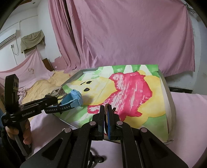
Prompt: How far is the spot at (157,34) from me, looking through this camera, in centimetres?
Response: 54.4 centimetres

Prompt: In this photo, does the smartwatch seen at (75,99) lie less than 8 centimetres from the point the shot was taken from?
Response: No

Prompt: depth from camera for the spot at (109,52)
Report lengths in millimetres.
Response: 858 millimetres

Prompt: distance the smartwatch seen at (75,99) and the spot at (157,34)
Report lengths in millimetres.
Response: 923 millimetres

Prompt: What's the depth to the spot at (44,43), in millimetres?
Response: 1620 millimetres

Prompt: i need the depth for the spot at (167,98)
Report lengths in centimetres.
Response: 13.8 centimetres

